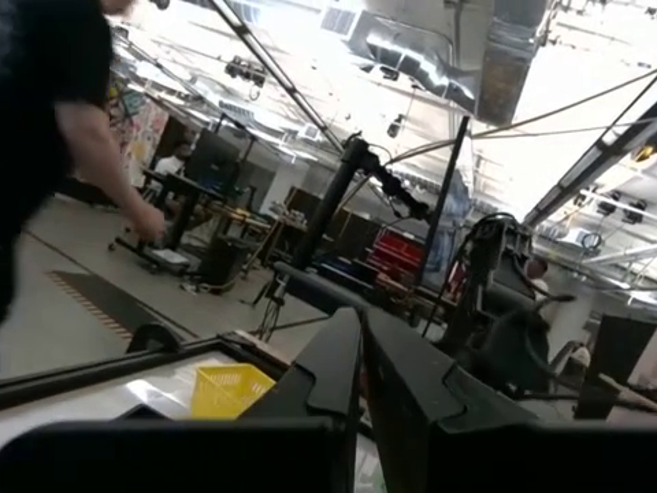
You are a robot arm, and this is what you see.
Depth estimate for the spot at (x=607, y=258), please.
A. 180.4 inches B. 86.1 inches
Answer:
A.
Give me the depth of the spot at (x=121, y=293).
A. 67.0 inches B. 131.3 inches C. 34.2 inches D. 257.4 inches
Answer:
B.
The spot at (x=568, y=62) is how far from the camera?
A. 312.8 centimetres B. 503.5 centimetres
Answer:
A.
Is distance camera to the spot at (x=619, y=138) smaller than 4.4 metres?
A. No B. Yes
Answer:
B.
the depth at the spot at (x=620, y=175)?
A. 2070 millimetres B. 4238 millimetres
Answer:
B.
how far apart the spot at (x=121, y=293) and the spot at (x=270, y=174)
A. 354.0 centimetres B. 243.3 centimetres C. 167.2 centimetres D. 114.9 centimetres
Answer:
B.
